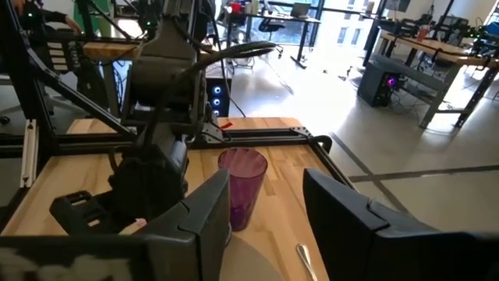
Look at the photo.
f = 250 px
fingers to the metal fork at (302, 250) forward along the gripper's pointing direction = 29.0 cm
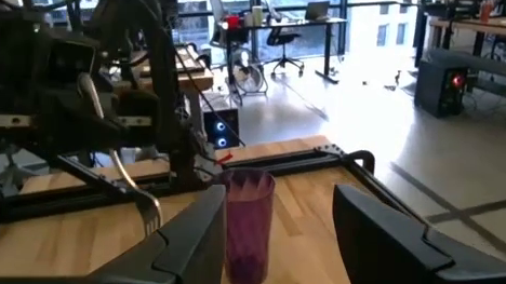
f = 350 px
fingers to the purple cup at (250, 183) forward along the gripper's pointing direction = 35.0 cm
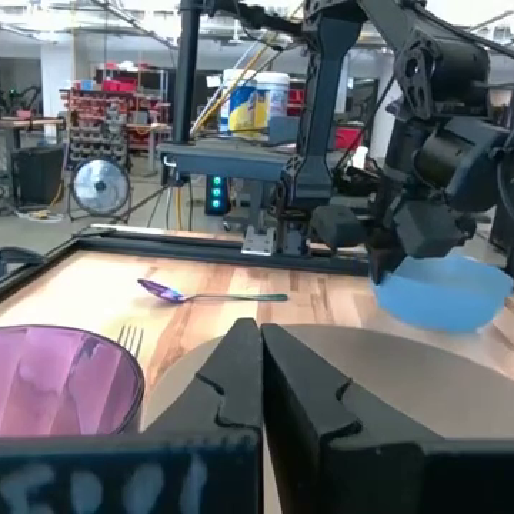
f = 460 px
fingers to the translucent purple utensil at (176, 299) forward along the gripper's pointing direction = 38.1 cm
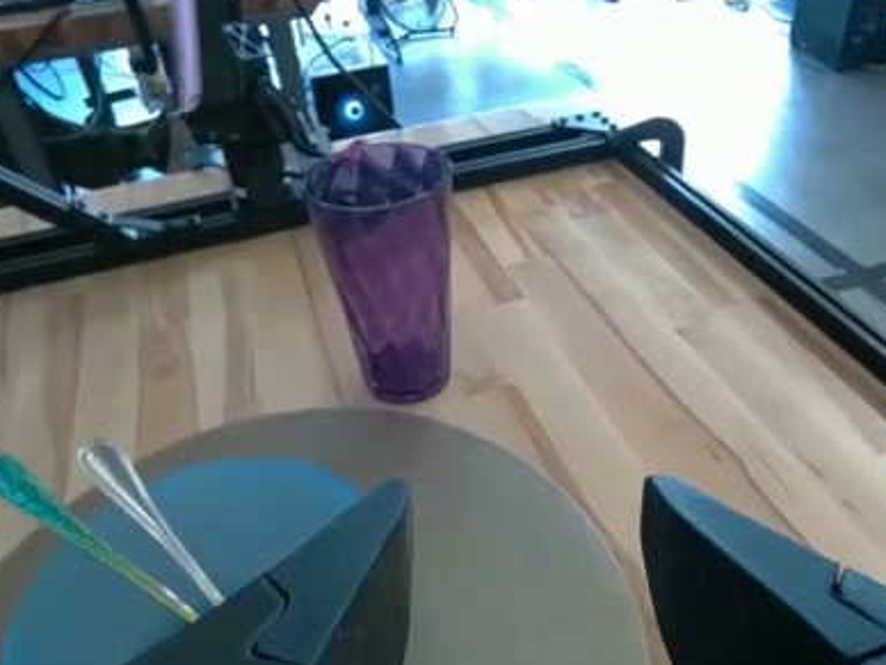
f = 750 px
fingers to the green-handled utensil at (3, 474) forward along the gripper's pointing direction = 22.3 cm
